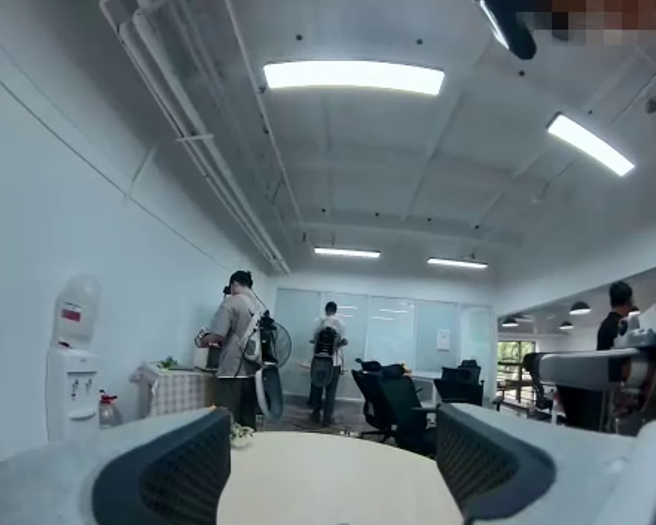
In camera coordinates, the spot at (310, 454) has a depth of 60.8 cm.
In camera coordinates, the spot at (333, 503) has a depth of 35.4 cm.
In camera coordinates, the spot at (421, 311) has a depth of 476.4 cm.
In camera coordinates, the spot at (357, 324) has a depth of 471.7 cm.
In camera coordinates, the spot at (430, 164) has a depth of 301.6 cm.
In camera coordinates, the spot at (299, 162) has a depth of 313.2 cm.
